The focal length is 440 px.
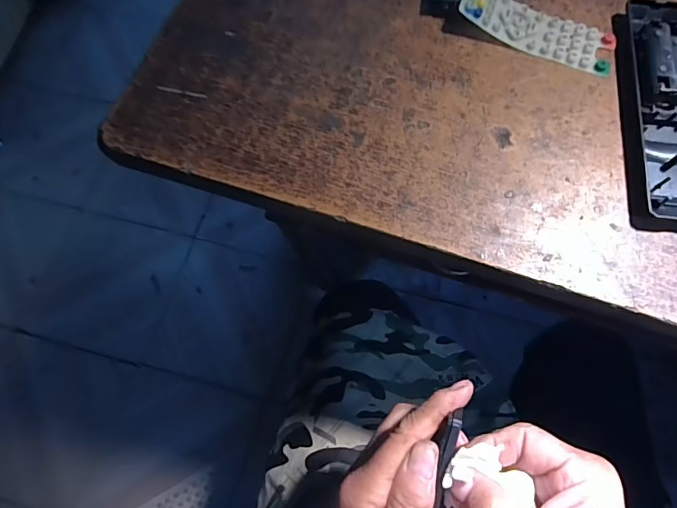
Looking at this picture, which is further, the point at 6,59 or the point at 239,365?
the point at 6,59

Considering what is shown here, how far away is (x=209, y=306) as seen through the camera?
1014 mm

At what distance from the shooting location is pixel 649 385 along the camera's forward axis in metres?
0.886

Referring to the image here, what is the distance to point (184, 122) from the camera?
24.9 cm

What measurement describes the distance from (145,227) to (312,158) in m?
0.915

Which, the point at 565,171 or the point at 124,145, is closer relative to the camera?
the point at 565,171

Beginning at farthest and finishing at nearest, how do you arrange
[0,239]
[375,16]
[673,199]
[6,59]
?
[6,59], [0,239], [375,16], [673,199]

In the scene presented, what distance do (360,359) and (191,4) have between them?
381 millimetres

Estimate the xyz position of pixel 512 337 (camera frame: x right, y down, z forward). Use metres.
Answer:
(0.375, 0.176, 0.910)

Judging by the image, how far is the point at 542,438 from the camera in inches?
9.51

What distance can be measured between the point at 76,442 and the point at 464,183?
38.74 inches

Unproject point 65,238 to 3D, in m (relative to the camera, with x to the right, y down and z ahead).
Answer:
(-0.585, -0.039, 1.065)

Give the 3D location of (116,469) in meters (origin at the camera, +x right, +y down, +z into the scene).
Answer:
(-0.402, 0.397, 0.922)

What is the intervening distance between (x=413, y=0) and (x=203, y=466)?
0.922 metres

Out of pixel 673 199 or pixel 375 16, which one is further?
pixel 375 16

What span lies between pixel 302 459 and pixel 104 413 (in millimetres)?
633

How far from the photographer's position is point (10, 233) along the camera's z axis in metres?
1.060

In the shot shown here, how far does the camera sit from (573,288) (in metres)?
0.206

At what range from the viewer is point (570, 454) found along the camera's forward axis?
23.2 centimetres

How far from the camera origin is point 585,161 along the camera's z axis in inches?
8.77

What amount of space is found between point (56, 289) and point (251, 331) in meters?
0.425

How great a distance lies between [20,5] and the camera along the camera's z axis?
123.2 centimetres

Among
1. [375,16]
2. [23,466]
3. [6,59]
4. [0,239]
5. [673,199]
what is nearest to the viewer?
[673,199]
